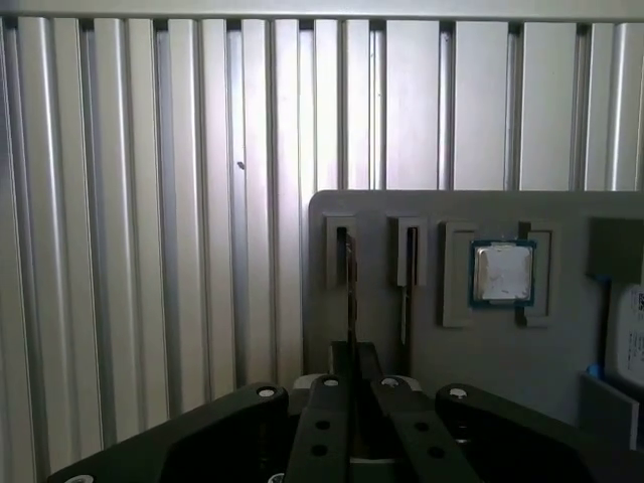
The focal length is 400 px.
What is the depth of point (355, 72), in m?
0.22
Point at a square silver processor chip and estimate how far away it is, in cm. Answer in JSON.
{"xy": [501, 274], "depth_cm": 21.2}
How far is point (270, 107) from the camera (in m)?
0.22
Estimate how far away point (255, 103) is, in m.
0.22
